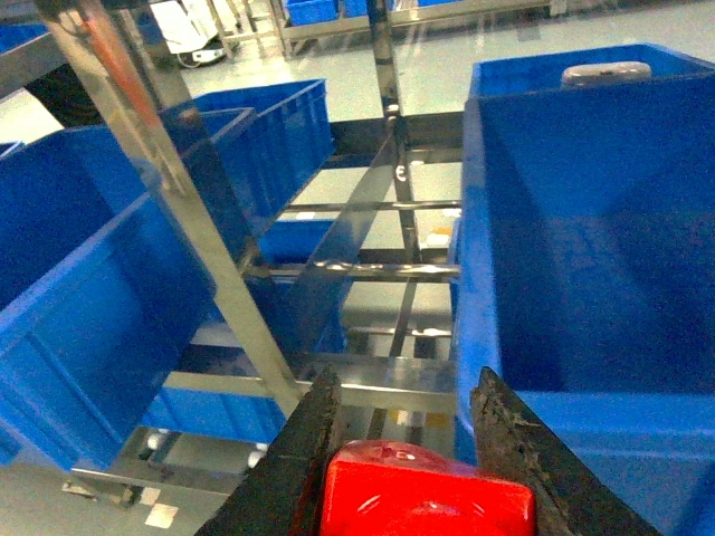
Which is more close to camera, the large blue crate at 592,223 or the red block at 425,496?
the red block
Estimate the distance from the camera to the spot at pixel 659,285. A rough figure will do.
46 cm
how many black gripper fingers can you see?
Two
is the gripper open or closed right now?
It's partly open, with the red object between its fingers.
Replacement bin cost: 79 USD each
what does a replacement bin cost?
79 USD each
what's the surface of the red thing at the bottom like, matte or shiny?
Shiny, with bright white glare
The large blue crate at 592,223 from the spot at pixel 659,285, distance? A rough figure will do.
14 cm
